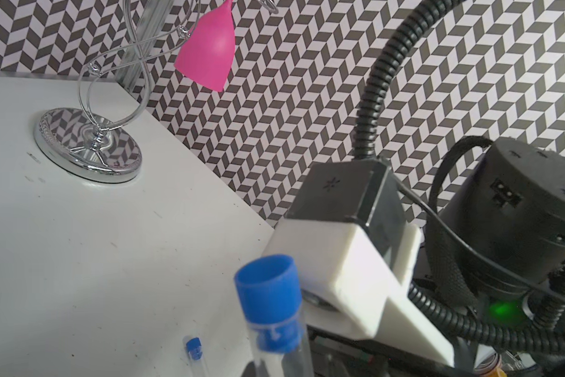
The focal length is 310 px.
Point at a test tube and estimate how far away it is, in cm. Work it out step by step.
Position in the image: (270, 346)
Edges: (254, 360), (309, 350)
Span in pixels = √((309 − 254)² + (360 − 350)²) = 56 px
Real span ≈ 1.3 cm
Depth = focal length × real span ÷ span in pixels = 310 × 1.3 ÷ 56 = 7.2 cm
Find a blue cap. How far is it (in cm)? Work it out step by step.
Position in the image: (273, 291)
Edges: (243, 312), (301, 298)
Span in pixels = √((301 − 243)² + (312 − 298)²) = 60 px
Real span ≈ 1.3 cm
Depth = focal length × real span ÷ span in pixels = 310 × 1.3 ÷ 60 = 6.7 cm
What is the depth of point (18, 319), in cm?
28.3
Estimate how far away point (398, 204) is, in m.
0.105
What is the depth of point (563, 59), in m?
0.532
